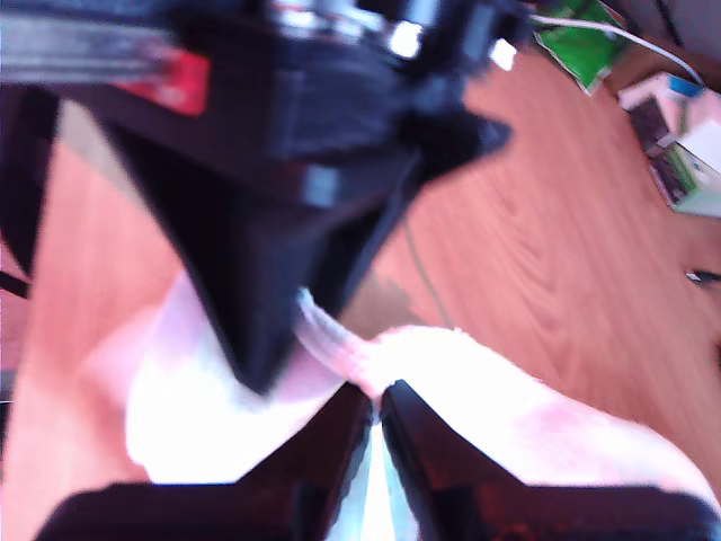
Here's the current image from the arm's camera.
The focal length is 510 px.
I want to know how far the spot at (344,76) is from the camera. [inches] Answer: I'd say 2.8 inches.
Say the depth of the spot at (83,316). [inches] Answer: Looks like 8.4 inches.
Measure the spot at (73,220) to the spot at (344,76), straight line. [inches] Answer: Roughly 8.1 inches.
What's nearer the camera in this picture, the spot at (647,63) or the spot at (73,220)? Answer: The spot at (73,220), by the look of it.
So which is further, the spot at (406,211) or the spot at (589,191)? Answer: That would be the spot at (589,191).
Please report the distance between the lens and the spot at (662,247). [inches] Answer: The camera is 16.3 inches from the spot at (662,247).
